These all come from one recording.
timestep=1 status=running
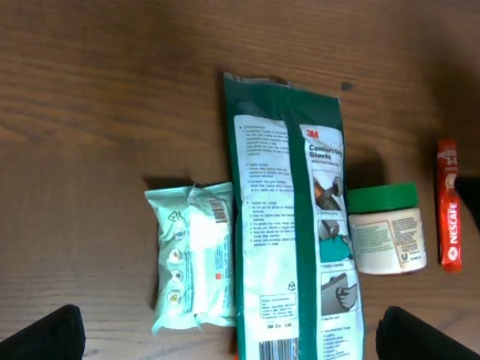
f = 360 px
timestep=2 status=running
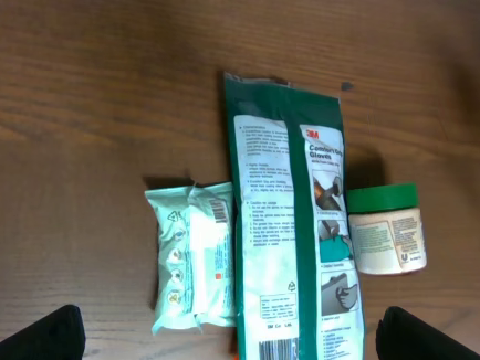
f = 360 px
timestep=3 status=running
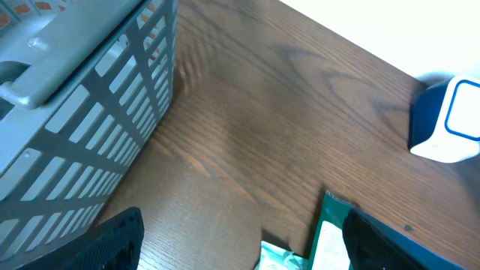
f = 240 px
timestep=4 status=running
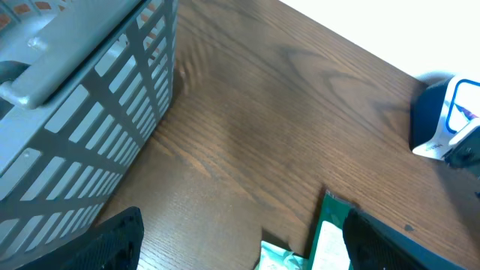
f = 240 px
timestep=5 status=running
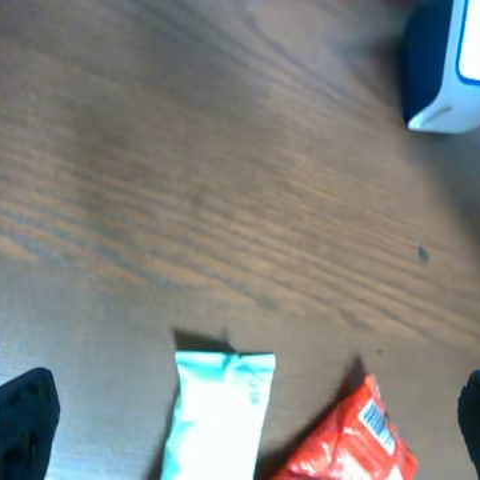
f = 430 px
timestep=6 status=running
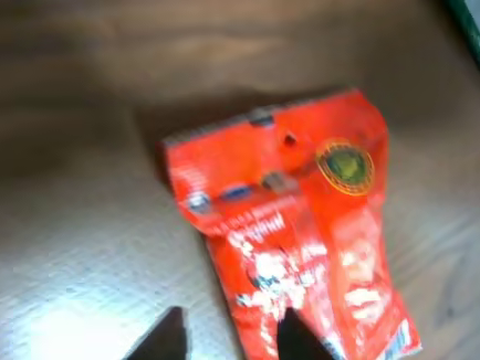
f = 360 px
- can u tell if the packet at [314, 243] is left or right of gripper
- Right!
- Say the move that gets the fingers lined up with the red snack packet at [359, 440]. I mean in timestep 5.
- About 0.083 m right and 0.222 m down.
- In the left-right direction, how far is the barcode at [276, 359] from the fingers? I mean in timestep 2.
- 0.039 m right, more or less.
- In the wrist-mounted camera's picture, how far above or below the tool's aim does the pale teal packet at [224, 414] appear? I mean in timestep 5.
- Estimate: 0.168 m down.
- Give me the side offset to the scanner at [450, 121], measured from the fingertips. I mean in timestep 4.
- It comes to 0.316 m right.
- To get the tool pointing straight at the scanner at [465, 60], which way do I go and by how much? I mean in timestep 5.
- Roughly 0.181 m right and 0.048 m up.
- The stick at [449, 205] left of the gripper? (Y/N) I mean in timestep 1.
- N
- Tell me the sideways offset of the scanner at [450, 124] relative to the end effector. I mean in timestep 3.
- About 0.314 m right, I think.
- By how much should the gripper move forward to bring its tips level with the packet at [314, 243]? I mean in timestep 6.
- Around 0.055 m forward.
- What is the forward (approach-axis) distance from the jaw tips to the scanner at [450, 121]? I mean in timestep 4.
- Around 0.268 m to go.
